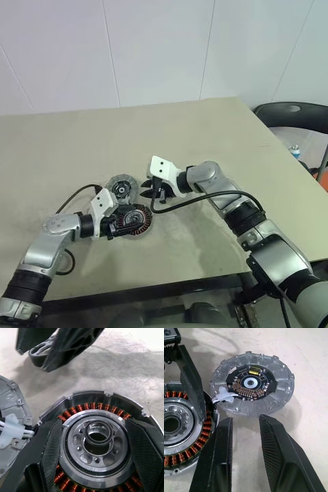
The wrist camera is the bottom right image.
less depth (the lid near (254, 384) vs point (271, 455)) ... Point (271, 455).
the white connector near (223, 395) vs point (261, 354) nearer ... The white connector near (223, 395).
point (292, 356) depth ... 25.5 cm.
